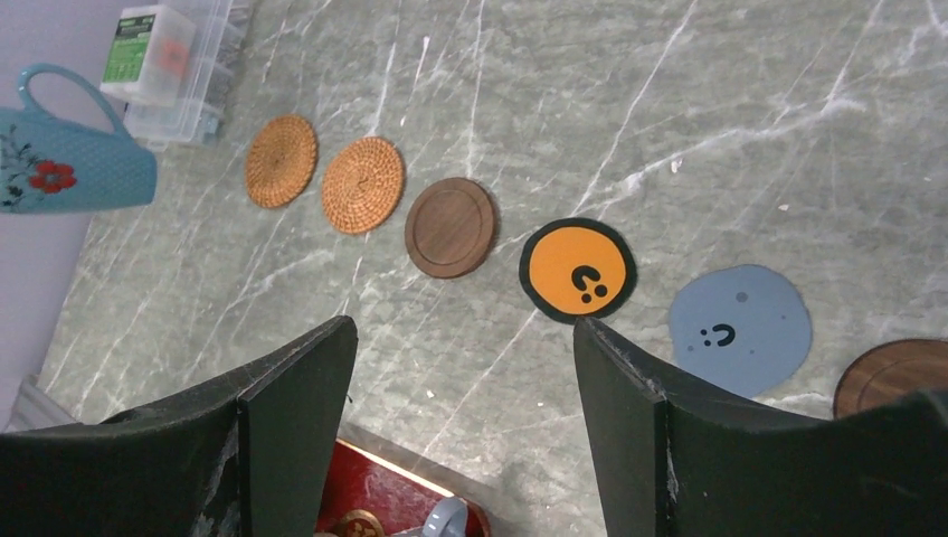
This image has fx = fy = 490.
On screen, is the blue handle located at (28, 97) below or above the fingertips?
above
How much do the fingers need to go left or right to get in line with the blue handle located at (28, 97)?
34.9 centimeters left
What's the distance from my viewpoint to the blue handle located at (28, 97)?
37.5 centimeters
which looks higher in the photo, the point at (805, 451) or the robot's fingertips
the robot's fingertips
